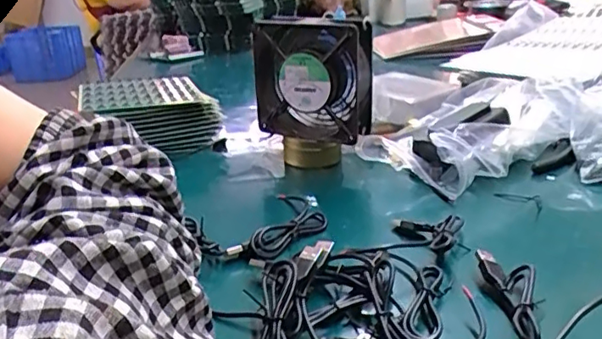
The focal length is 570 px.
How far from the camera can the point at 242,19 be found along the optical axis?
1.347 metres

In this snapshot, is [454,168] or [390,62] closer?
[454,168]

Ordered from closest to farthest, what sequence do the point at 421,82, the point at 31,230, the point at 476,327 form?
the point at 31,230
the point at 476,327
the point at 421,82

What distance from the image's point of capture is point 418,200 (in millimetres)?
567

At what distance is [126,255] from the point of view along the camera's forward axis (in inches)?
9.46

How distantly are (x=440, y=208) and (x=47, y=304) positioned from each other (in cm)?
40.5

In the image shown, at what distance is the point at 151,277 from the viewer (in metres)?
0.252

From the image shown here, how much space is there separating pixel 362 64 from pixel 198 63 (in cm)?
86.4

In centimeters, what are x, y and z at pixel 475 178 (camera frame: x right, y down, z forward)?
(16.6, 0.8, 54.8)

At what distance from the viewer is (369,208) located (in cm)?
63.3

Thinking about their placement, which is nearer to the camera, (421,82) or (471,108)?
(471,108)

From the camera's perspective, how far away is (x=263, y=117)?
0.638 metres

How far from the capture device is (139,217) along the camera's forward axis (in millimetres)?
277

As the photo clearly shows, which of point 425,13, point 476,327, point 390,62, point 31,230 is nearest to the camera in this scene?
point 31,230

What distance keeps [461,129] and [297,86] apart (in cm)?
17.3

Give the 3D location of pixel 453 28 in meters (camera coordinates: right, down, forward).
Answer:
(0.430, -0.399, 1.622)

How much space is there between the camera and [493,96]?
683 mm

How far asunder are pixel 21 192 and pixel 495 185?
16.52 inches

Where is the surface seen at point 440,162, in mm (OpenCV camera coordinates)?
(136, -7, 559)

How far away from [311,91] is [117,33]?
7.424 ft

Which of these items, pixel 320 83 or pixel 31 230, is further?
pixel 320 83

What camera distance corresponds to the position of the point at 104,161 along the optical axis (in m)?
0.299

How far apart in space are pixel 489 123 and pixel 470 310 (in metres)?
0.249
